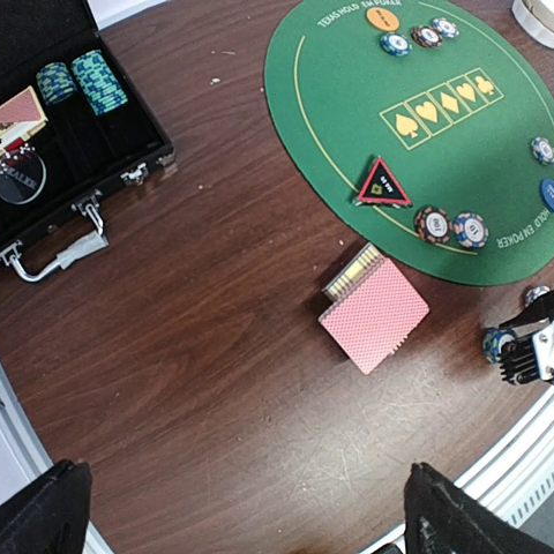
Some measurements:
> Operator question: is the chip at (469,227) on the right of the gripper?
yes
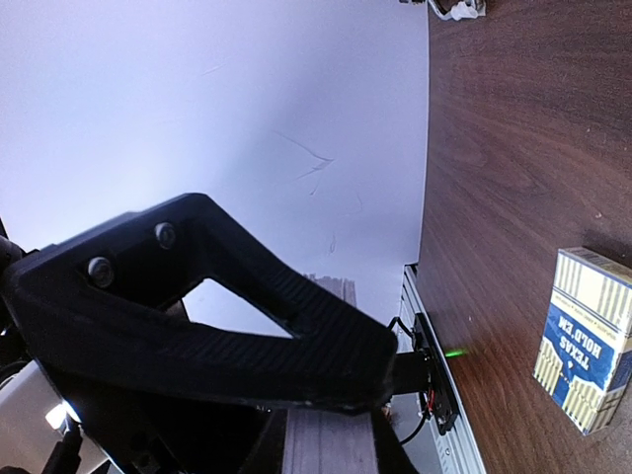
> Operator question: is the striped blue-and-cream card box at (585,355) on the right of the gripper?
yes
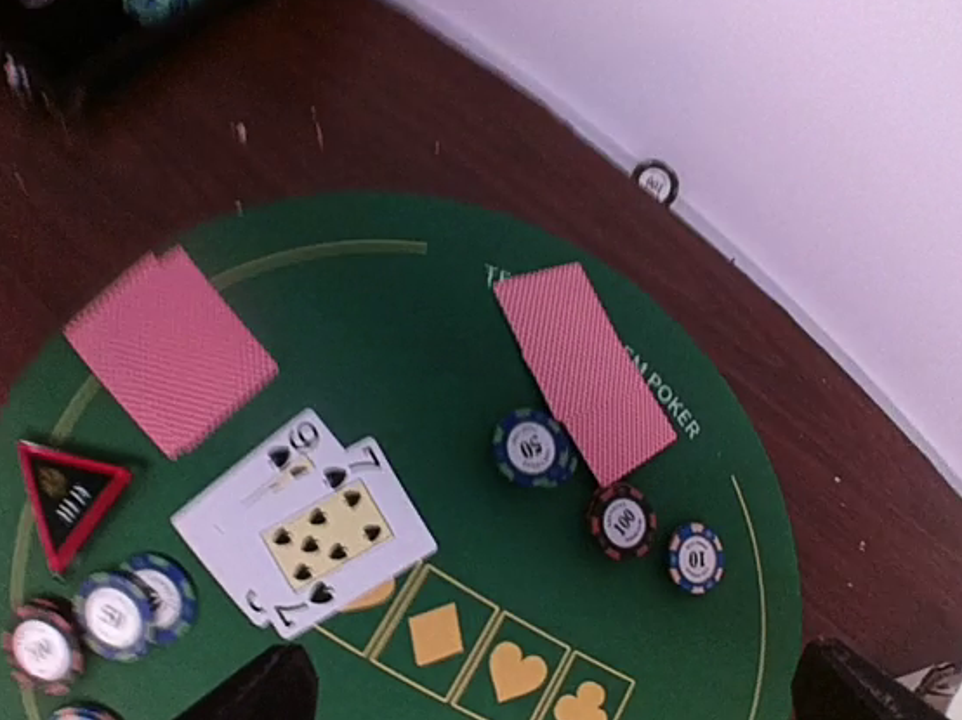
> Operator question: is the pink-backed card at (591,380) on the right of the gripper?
yes
